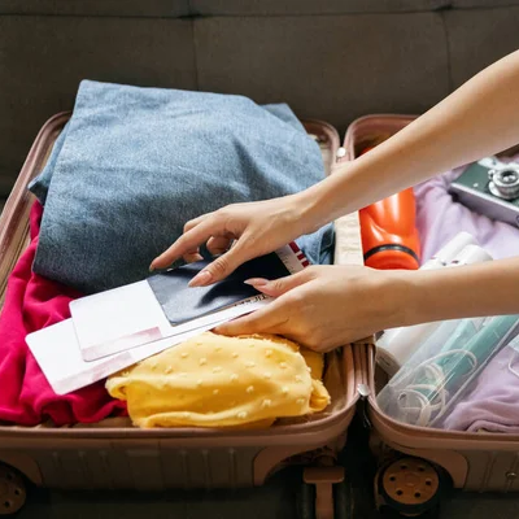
Q: Where along the depth axis is the magenta clothing at pixel (14, 361), counting from the camera?
A: 1.20 metres
Q: Depth reading at the surface at (302, 3)?
A: 1.51 metres
Q: What is the direct line distance between the surface at (493, 350) and the surface at (231, 343)?
A: 0.31 metres
Q: At what distance from the camera does the surface at (231, 343) appear?
A: 1.16 metres
Q: How far is the surface at (493, 350) from where the picture was taken?
A: 1.28 metres
